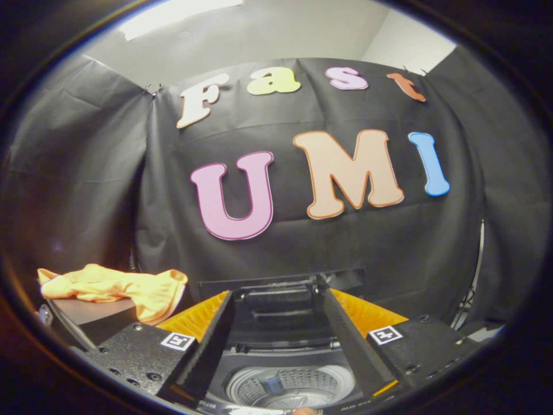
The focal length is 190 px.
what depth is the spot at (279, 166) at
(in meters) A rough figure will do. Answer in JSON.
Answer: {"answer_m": 0.62}
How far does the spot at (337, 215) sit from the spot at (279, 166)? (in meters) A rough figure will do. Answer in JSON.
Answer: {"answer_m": 0.27}
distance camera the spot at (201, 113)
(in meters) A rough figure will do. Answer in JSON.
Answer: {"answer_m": 0.68}
